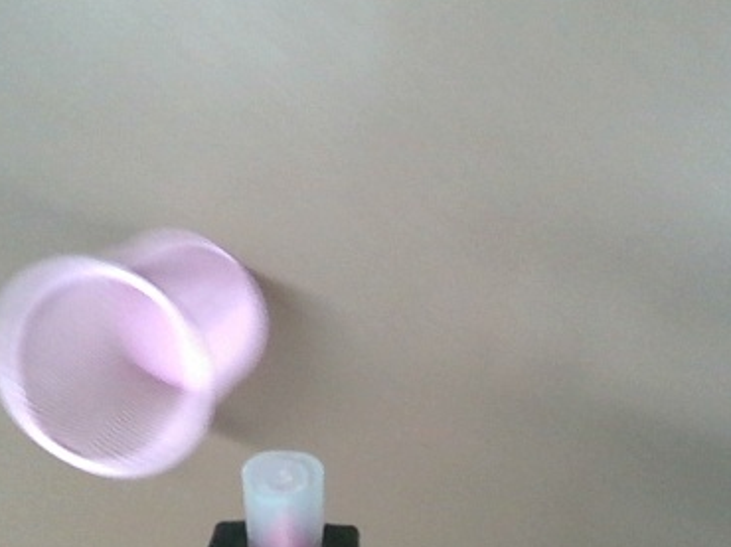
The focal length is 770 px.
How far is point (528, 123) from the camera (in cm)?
34.8
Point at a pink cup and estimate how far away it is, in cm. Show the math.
Pixel: (117, 352)
Edge pixels: (44, 445), (194, 235)
Span in the image = √((194 - 44)² + (445 - 235)²) = 258 px
Actual span ≈ 12.7 cm
Distance = focal length · actual span / span in the image = 770 · 12.7 / 258 = 37.9 cm
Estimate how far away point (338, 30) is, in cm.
35.3
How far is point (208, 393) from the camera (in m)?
0.307
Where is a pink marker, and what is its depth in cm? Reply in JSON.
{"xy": [283, 498], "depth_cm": 14.1}
